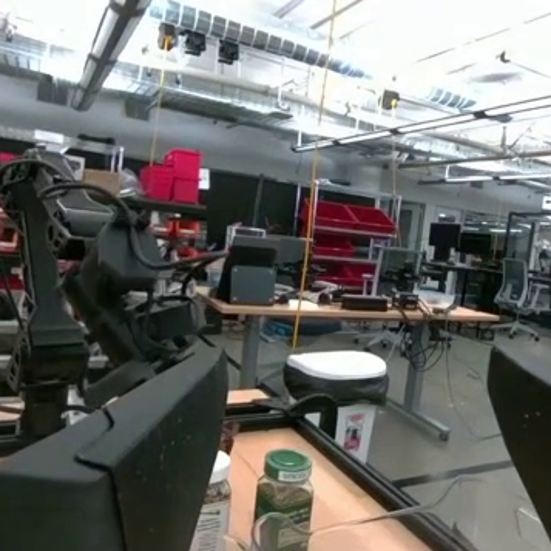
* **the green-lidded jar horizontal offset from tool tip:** 0.034 m to the left
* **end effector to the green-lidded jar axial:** 0.264 m
